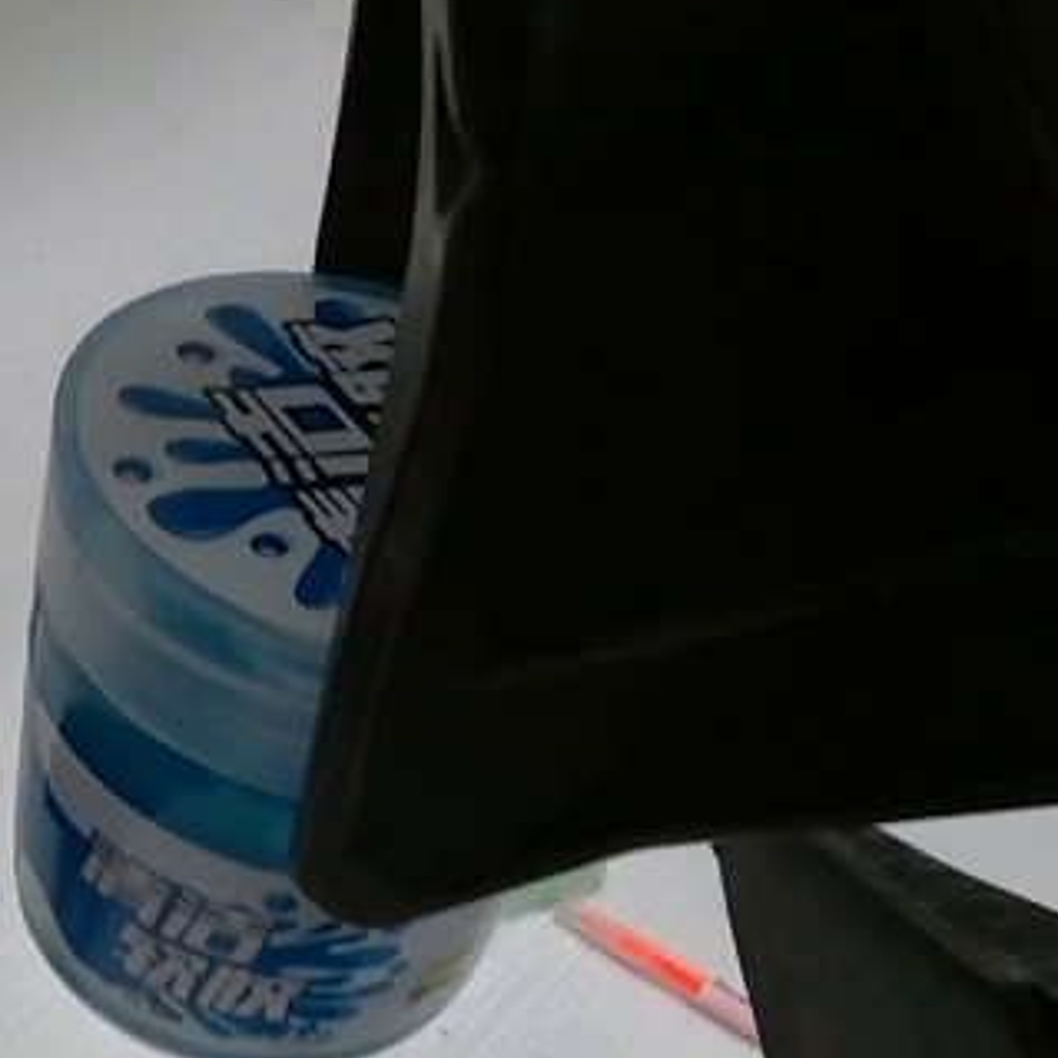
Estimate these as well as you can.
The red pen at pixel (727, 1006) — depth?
0.413m.
